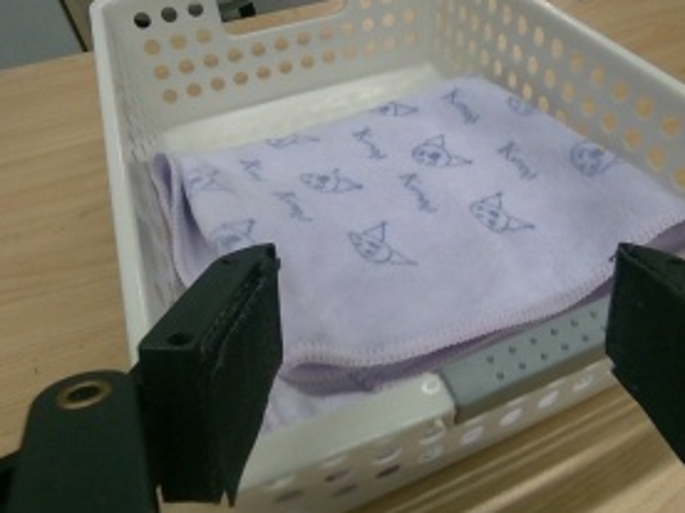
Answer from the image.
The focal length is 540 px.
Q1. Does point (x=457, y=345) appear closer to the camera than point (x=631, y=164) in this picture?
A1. Yes.

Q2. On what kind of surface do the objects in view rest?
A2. A light wood-look surface.

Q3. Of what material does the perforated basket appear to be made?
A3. The basket appears to be made of plastic.

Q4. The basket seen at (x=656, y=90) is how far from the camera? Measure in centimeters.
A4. 20.3

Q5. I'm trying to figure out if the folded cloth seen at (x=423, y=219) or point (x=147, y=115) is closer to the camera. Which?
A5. folded cloth seen at (x=423, y=219)

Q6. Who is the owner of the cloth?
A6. The photo cannot tell.

